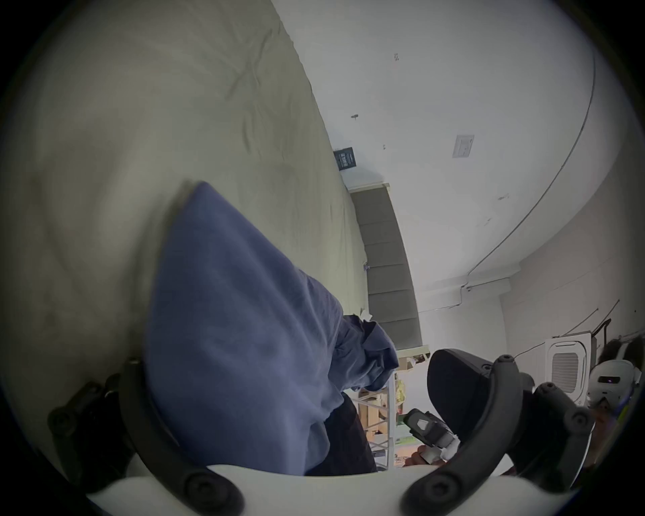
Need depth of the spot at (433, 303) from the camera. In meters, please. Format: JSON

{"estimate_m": 4.180}

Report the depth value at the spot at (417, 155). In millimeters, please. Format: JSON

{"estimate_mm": 1131}

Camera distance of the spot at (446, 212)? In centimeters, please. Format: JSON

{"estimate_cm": 171.3}

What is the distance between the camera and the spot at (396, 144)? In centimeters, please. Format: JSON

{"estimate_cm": 106.7}

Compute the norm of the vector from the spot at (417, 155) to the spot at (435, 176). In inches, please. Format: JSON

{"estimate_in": 11.7}

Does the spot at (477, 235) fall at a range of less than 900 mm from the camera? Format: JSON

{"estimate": false}

